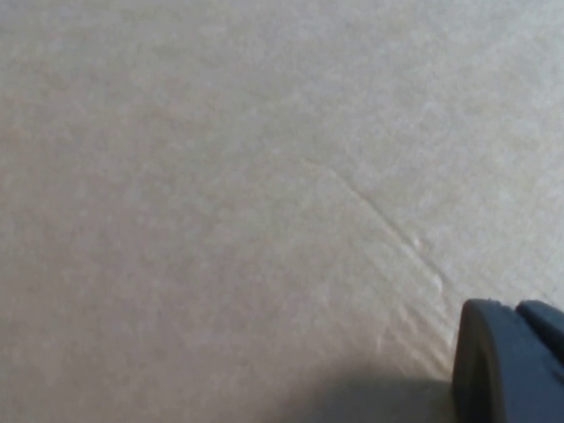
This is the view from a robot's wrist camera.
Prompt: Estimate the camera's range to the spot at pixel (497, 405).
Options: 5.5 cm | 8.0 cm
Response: 8.0 cm

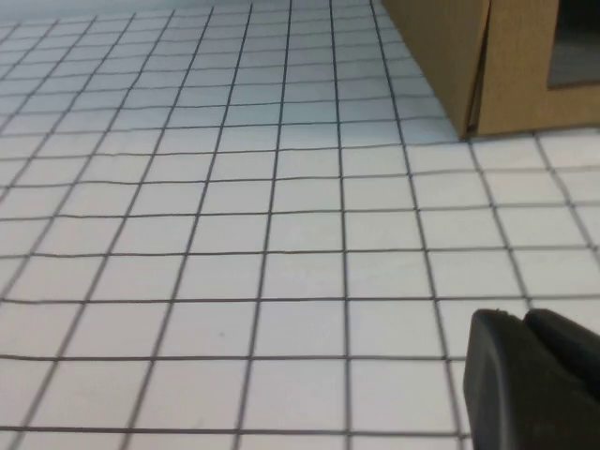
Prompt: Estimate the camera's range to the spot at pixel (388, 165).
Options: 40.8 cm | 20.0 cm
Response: 40.8 cm

